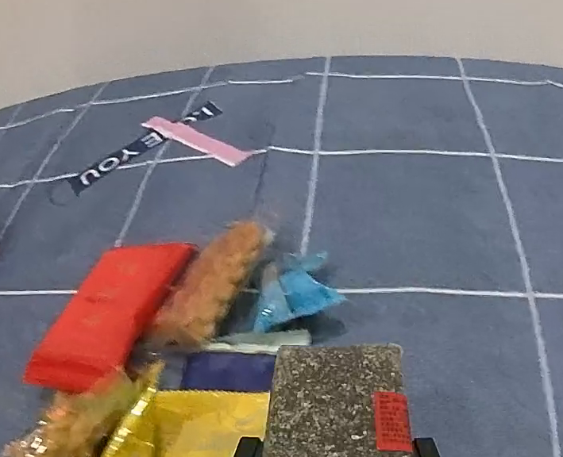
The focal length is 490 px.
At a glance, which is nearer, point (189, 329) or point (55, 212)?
point (189, 329)

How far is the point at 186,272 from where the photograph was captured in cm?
26.9

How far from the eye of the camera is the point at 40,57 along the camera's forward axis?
0.508 meters

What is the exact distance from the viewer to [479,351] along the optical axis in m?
0.215

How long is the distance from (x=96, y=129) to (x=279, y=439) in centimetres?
40.8

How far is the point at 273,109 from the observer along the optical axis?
0.403m

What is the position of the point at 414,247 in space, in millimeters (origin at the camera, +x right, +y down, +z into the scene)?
(75, 10, 270)

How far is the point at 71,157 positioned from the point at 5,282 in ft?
0.470

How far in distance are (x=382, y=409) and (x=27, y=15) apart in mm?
569

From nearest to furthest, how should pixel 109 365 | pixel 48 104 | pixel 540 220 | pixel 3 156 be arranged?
pixel 109 365
pixel 540 220
pixel 3 156
pixel 48 104

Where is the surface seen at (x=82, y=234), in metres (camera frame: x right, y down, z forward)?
(-0.141, -0.001, 0.328)

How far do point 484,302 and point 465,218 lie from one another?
0.211 ft

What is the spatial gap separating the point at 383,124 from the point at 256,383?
23.6 centimetres

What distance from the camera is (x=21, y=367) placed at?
9.91 inches

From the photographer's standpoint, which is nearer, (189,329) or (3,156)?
(189,329)

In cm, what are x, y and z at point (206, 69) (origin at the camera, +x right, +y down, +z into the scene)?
(-7.9, -16.7, 48.9)

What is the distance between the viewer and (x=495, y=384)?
0.200 meters

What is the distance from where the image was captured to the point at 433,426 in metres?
0.191

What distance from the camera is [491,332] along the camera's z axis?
0.222 metres

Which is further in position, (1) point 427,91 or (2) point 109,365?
(1) point 427,91

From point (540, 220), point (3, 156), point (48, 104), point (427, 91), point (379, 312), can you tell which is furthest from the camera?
point (48, 104)

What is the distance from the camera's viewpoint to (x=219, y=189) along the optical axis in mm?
333
